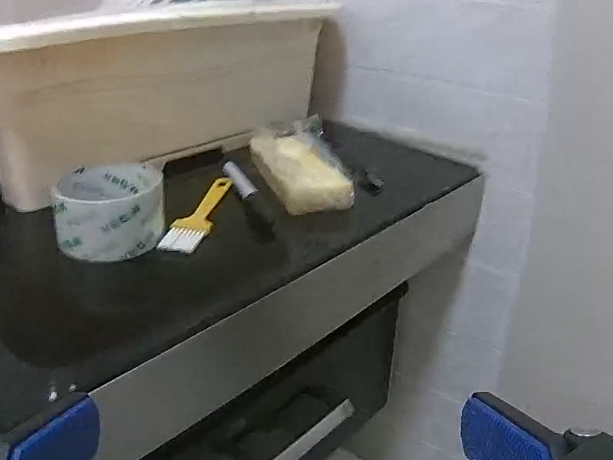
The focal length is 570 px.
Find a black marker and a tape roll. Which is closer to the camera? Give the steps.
Black marker: pixel (252, 199), depth: about 48.2 cm
Tape roll: pixel (107, 210), depth: about 36.9 cm
Depths: 36.9 < 48.2
Answer: tape roll
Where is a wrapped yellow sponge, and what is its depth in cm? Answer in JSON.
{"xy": [299, 174], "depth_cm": 47.0}
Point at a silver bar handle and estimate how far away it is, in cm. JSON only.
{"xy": [307, 443], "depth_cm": 57.4}
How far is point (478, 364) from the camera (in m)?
0.69
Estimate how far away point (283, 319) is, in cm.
38.8
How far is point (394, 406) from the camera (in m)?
0.82
